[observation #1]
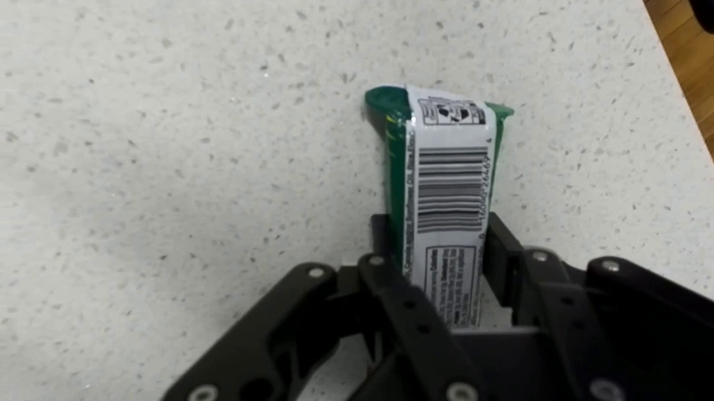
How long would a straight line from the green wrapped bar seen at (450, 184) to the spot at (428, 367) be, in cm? About 8.0 cm
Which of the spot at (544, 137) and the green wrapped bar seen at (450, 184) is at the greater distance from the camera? The spot at (544, 137)
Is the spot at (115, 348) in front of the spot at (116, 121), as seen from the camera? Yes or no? No
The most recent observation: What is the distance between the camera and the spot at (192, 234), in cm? About 16.1 cm
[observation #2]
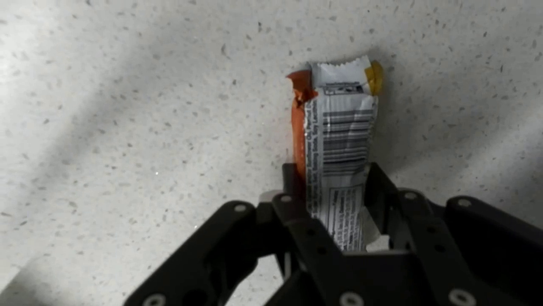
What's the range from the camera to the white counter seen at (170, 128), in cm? About 15.8 cm
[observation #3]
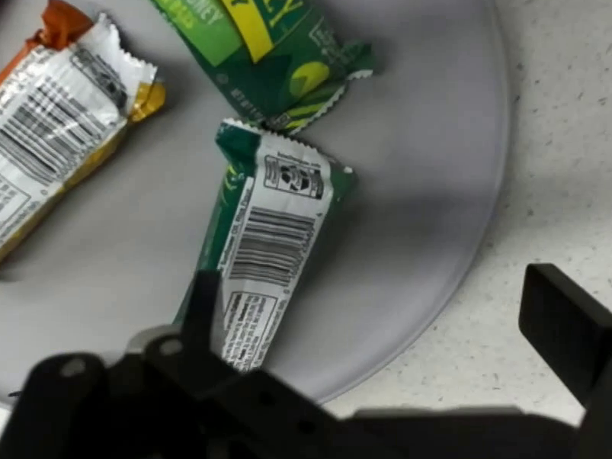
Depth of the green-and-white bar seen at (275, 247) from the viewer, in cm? About 20.8 cm
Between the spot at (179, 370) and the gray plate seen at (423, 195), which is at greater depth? The gray plate seen at (423, 195)
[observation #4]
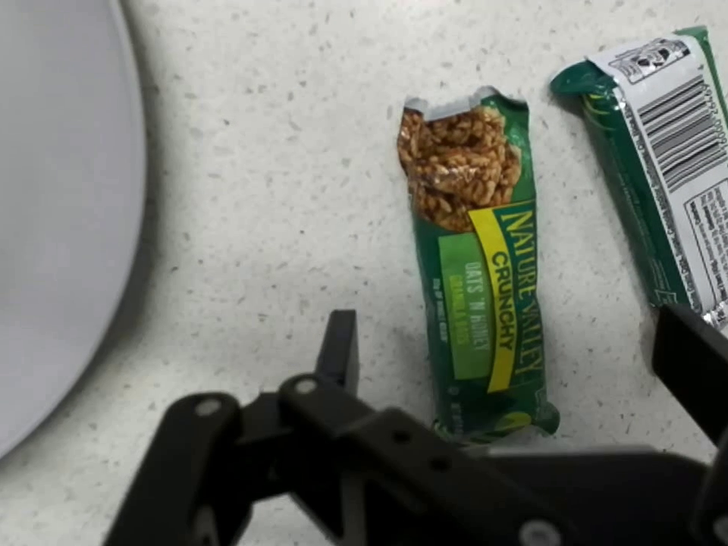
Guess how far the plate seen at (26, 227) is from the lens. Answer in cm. About 17.9 cm
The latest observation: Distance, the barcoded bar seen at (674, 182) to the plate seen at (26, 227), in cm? About 21.2 cm
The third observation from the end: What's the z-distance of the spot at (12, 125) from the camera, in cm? About 14.6 cm
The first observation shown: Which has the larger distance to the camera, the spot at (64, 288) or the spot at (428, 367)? The spot at (64, 288)
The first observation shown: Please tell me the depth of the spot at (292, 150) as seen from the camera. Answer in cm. About 15.8 cm
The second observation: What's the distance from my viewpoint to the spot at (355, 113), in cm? About 14.2 cm
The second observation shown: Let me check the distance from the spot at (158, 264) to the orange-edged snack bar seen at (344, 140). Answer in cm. About 13.2 cm
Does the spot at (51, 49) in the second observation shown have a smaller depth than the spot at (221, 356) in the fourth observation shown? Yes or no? Yes
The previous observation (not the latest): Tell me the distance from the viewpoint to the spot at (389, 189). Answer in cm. About 22.8 cm
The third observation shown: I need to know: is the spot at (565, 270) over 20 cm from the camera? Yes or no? Yes
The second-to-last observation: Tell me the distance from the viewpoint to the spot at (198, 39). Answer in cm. About 16.6 cm
